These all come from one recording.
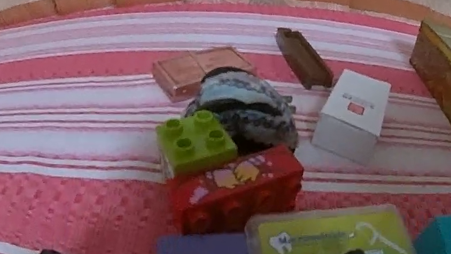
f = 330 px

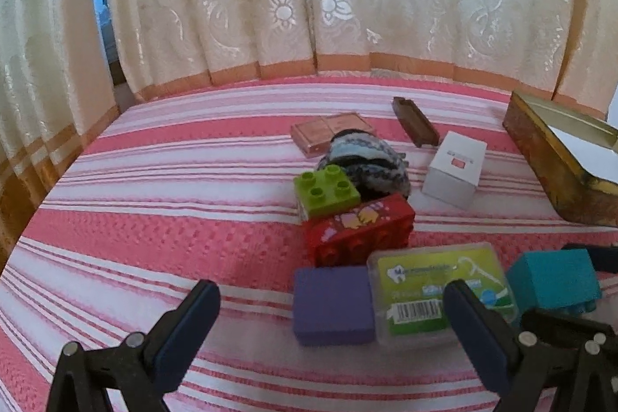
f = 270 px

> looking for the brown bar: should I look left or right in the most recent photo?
right
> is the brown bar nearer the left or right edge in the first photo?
right
